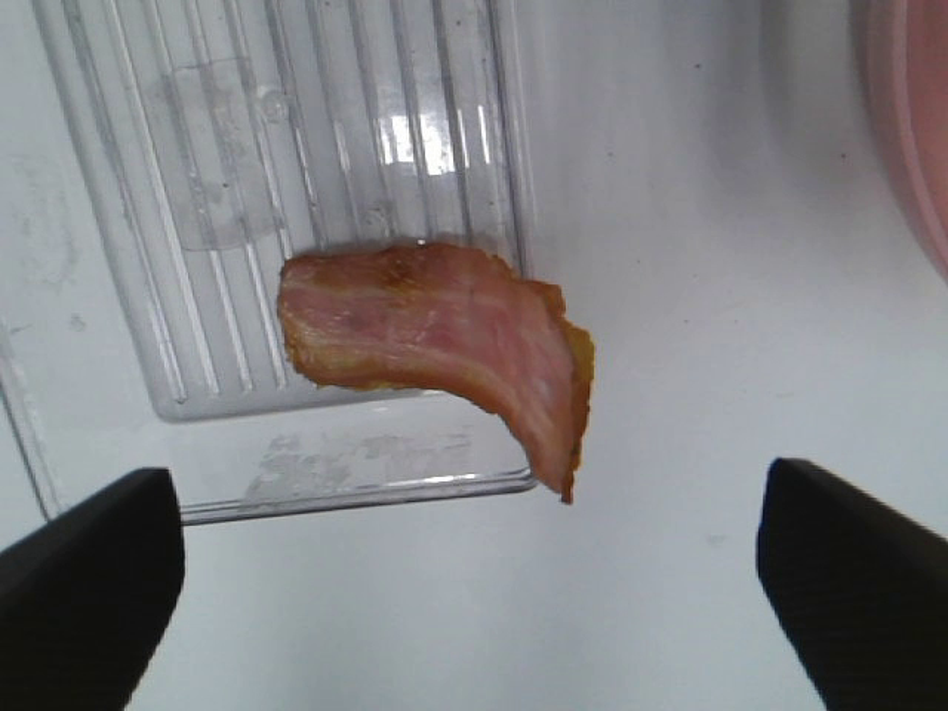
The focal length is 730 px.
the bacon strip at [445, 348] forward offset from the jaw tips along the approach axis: 10 cm
